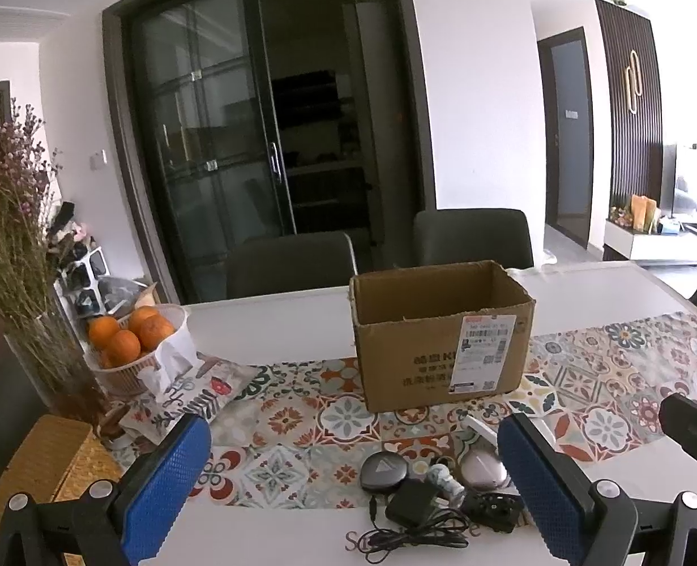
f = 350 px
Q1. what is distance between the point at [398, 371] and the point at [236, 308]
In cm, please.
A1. 54.5 centimeters.

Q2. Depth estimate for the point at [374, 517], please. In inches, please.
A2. 12.5 inches.

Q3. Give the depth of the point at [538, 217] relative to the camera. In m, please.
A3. 1.635 meters.

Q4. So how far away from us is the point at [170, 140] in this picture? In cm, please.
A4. 158.7 centimeters.

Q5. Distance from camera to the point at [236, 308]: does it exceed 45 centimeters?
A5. Yes.

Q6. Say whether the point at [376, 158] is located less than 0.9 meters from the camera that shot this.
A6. No.

